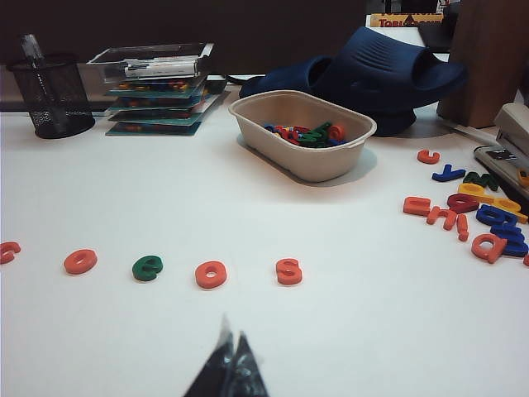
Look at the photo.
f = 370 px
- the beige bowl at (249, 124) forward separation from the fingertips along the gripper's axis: 0.351m.
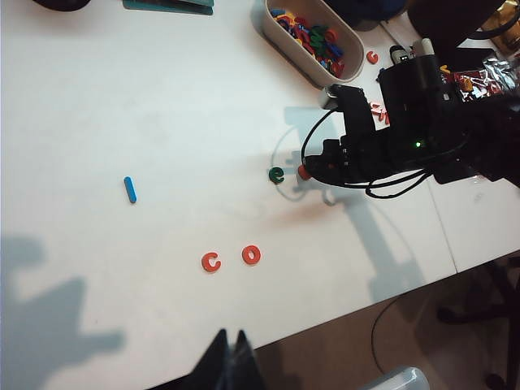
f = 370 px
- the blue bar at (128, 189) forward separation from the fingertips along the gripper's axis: 0.319m.
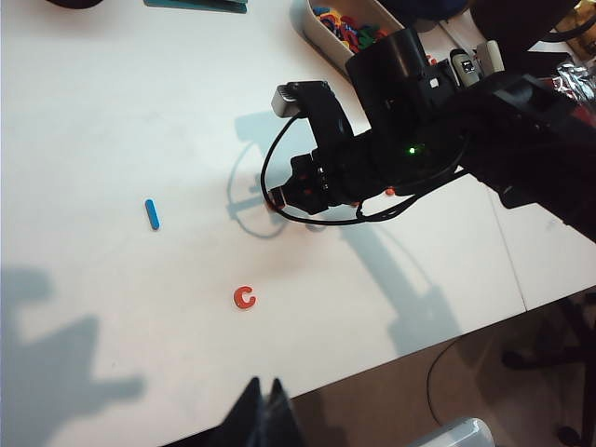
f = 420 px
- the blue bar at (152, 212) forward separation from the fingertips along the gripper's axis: 0.321m.
